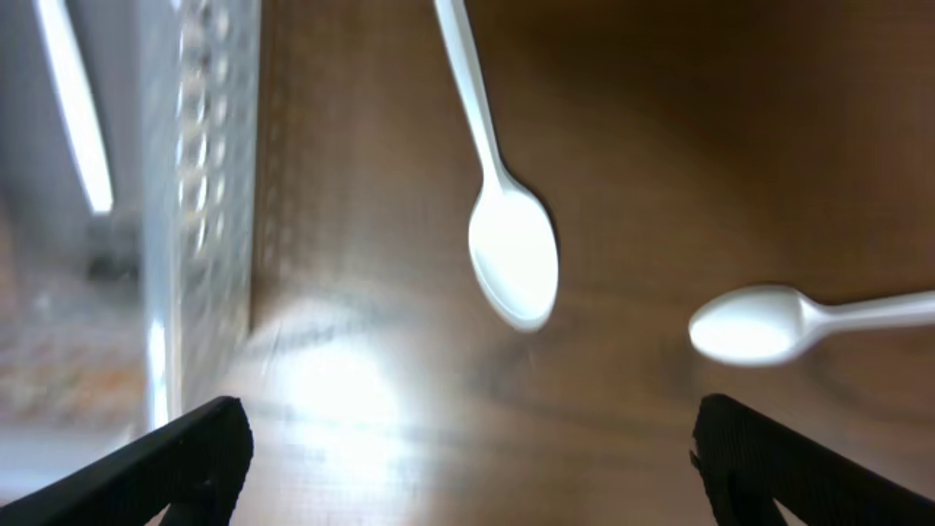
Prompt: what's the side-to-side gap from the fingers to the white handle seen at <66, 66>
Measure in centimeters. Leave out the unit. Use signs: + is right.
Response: -16

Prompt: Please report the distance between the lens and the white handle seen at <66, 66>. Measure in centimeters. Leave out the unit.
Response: 19

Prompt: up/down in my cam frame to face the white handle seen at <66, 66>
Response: up

